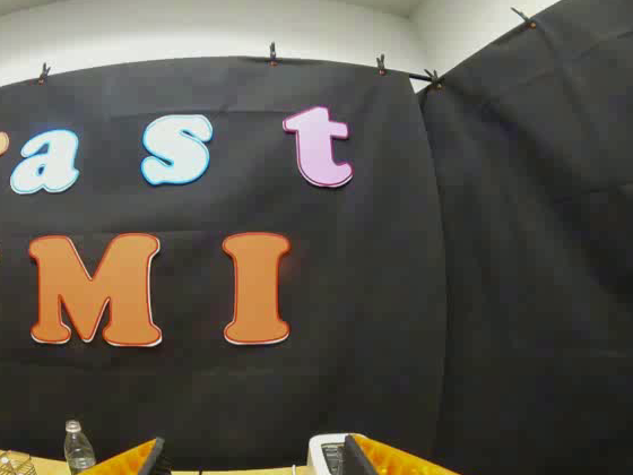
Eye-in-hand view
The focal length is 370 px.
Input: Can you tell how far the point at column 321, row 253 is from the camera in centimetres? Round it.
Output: Roughly 89 centimetres from the viewpoint.
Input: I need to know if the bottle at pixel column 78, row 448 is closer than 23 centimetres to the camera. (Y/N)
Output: N.
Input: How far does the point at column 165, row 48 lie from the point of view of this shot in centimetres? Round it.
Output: 101 centimetres.
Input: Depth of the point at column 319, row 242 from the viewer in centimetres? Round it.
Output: Depth: 89 centimetres.
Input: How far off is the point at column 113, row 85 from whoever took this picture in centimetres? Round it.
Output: Approximately 88 centimetres.
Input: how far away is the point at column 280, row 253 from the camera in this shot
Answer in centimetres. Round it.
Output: 86 centimetres.
